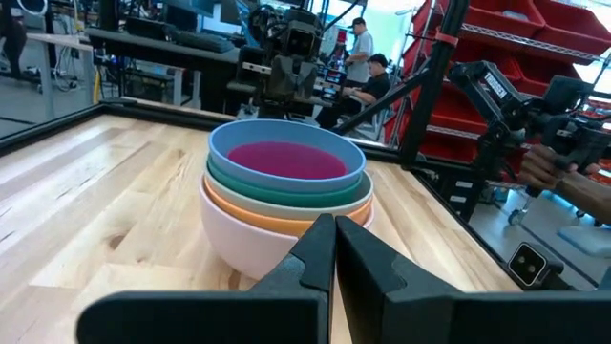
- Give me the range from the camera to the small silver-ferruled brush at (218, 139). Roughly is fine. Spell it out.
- Small silver-ferruled brush not found.
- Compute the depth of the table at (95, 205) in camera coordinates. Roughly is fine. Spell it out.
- Three hundred eighty-two millimetres.
